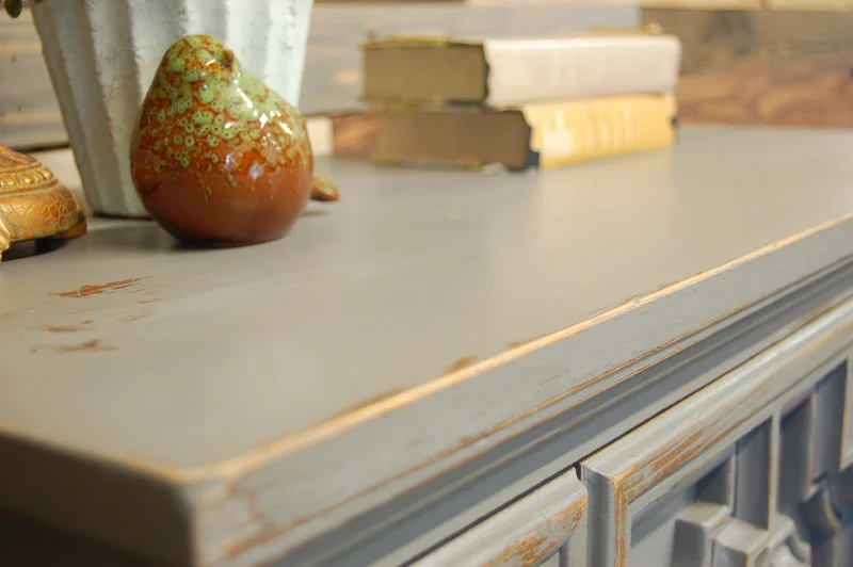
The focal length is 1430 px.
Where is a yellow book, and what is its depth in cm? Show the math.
Location: (526, 132)
Endpoints: (376, 141), (675, 124)
Apparent size = sqrt((675 - 376)**2 + (141 - 124)**2) = 299 px
Real size ~ 18.0 cm
Distance from the camera = focal length * real size / apparent size = 1430 * 18.0 / 299 = 86.1 cm
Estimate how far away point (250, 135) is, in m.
0.59
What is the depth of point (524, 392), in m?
0.49
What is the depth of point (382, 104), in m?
0.87
